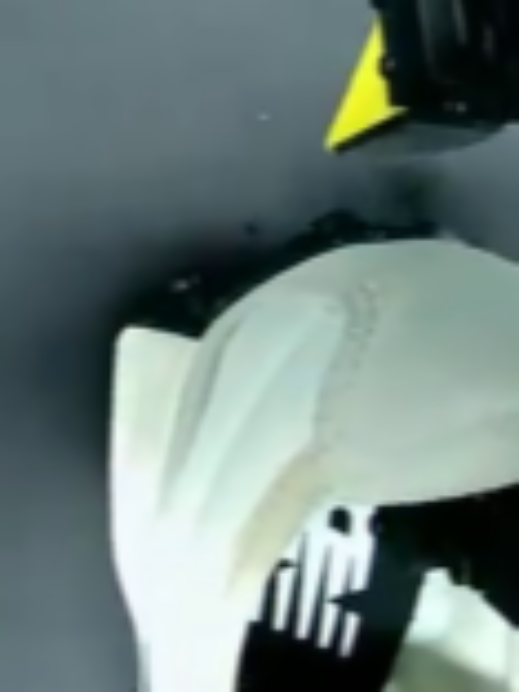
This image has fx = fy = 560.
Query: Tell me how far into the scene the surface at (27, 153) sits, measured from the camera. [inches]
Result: Around 5.4 inches
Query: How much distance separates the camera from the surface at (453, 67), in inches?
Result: Around 2.8 inches
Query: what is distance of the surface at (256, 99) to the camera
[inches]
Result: Around 6.2 inches
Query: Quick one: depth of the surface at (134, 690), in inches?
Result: Around 5.9 inches
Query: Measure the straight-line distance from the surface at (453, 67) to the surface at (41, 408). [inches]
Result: Around 4.9 inches
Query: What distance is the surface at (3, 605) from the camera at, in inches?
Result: Around 5.4 inches
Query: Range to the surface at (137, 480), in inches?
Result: Around 5.3 inches
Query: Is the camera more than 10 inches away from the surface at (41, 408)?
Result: No
